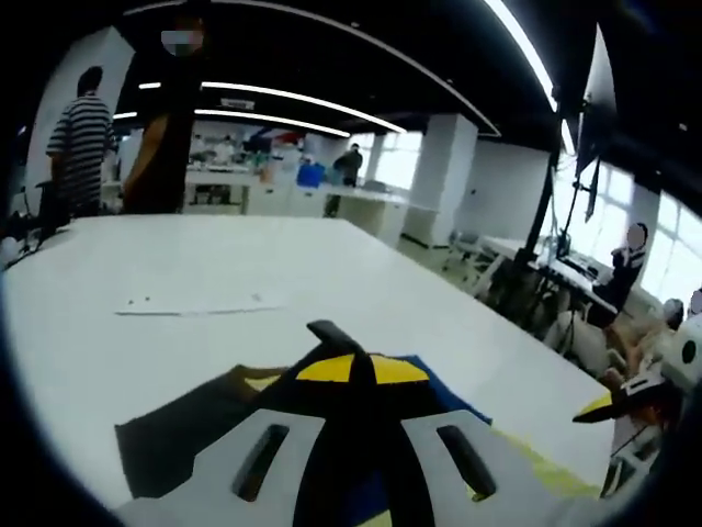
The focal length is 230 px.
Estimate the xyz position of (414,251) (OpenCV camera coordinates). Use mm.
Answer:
(847, -103, 3663)

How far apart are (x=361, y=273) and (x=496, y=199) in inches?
173.29

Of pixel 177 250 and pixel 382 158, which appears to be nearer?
pixel 177 250

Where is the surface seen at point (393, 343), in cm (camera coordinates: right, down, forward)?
(4.8, 12.7, 33.1)

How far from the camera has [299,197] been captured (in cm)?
220.8

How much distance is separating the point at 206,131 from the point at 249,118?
1.18 m

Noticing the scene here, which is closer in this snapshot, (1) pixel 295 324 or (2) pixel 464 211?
(1) pixel 295 324

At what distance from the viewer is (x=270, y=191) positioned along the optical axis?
2029 millimetres

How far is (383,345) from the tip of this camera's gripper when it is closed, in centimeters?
21.3

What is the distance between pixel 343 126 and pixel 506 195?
454.2cm

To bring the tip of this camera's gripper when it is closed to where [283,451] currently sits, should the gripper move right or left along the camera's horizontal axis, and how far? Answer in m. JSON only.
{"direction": "left", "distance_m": 0.017}

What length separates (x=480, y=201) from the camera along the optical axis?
413.4 centimetres

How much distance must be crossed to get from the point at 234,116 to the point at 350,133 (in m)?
3.24

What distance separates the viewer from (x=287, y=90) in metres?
3.64

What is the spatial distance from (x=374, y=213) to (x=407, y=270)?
7.976 ft

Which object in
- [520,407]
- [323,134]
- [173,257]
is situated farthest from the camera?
[323,134]

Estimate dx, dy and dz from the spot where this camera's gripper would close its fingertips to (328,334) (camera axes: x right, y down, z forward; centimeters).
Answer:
(-1.8, -0.3, 1.4)

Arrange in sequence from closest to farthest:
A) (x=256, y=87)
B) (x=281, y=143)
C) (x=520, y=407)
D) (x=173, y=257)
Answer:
(x=520, y=407)
(x=173, y=257)
(x=256, y=87)
(x=281, y=143)

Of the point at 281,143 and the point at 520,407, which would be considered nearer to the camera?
the point at 520,407

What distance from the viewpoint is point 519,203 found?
3520 mm

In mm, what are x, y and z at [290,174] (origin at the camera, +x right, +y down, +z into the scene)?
(-721, -857, 2186)

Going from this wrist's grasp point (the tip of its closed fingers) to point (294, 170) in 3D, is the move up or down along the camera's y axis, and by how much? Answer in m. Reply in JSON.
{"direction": "up", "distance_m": 0.950}

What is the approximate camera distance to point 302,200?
7.319 feet

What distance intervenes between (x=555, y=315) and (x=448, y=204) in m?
2.78

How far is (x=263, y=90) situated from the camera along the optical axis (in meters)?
3.41

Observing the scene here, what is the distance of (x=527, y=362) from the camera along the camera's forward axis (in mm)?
313

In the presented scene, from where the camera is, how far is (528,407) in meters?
0.21
